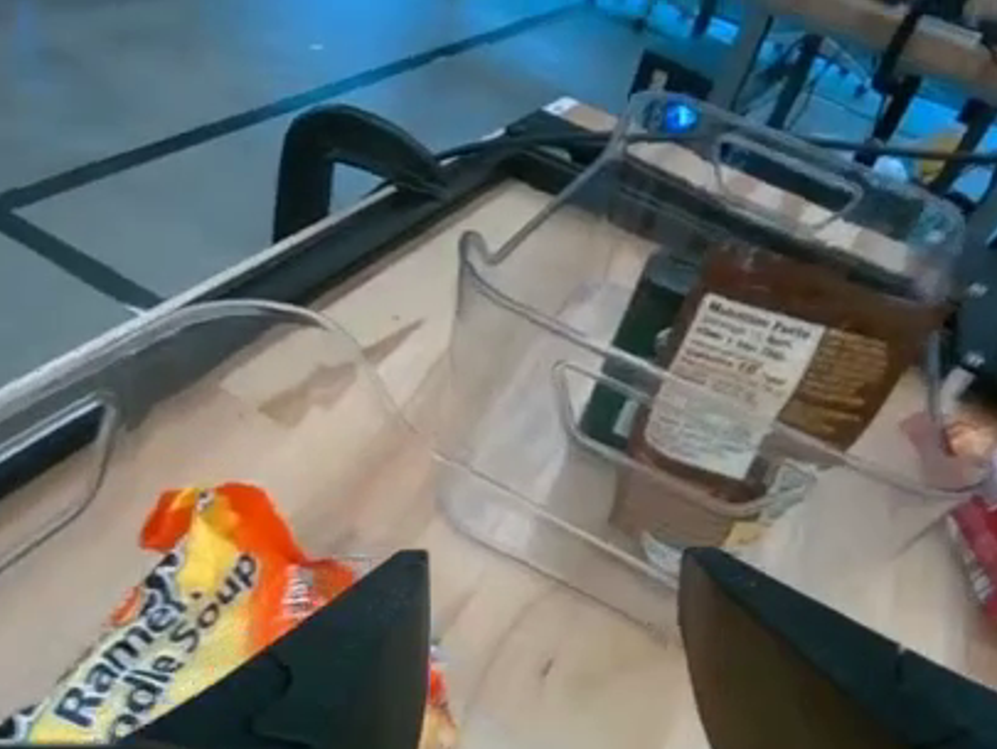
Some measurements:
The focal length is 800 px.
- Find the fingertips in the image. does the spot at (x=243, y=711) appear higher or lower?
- Lower.
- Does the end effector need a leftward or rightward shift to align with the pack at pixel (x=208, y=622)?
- Left.
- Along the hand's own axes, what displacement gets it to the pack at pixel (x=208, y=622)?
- Left 7.8 cm, down 4.8 cm, forward 6.6 cm.
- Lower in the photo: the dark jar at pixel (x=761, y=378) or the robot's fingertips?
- The robot's fingertips.
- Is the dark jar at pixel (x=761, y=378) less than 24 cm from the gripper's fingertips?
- Yes.
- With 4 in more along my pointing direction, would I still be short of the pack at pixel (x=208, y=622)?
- No.
